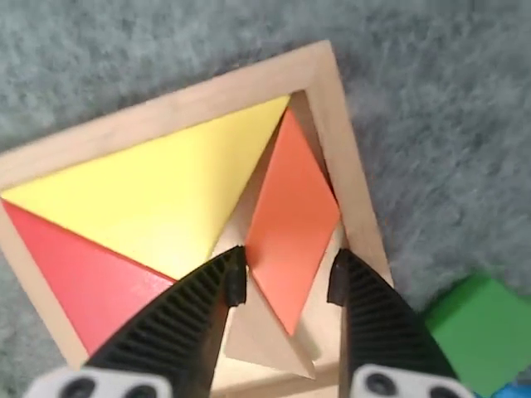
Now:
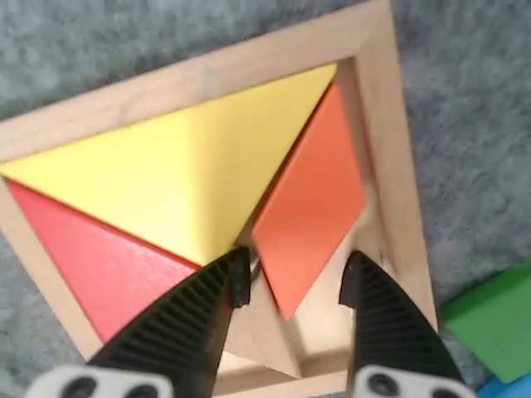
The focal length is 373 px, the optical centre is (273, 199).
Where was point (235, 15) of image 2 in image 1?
[200, 58]
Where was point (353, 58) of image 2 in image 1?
[302, 90]
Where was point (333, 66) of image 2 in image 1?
[285, 98]
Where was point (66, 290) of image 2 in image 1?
[58, 308]
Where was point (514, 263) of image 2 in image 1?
[473, 272]
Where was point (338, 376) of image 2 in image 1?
[317, 391]
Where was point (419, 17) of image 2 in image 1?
[360, 53]
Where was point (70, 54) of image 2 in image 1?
[63, 96]
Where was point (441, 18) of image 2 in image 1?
[379, 53]
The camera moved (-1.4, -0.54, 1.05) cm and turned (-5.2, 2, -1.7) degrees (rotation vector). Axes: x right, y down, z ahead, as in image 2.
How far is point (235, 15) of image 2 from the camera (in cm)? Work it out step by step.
In image 1: (200, 58)
Lens distortion: small
Corrected for the turn = (200, 58) rotated by (5.2, -2, 1.7) degrees = (188, 14)
Shift in x = 188 - 235 = -47 px
Pixels from centre = 188 - 273 = -85 px
Depth = (focal length * move right - pixels from centre * move ahead) / shift = (373 * (-1.4) - (-85) * 1.05) / (-47) = (-522.2 - (-89.25)) / (-47) = -432.95 / (-47) = 9.2 cm
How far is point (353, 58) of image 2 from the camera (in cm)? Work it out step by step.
In image 1: (302, 90)
Lens distortion: small
Corrected for the turn = (302, 90) rotated by (5.2, -2, 1.7) degrees = (293, 53)
Shift in x = 293 - 353 = -60 px
Pixels from centre = 293 - 273 = 20 px
Depth = (focal length * move right - pixels from centre * move ahead) / shift = (373 * (-1.4) - 20 * 1.05) / (-60) = (-522.2 - 21) / (-60) = -543.2 / (-60) = 9.1 cm
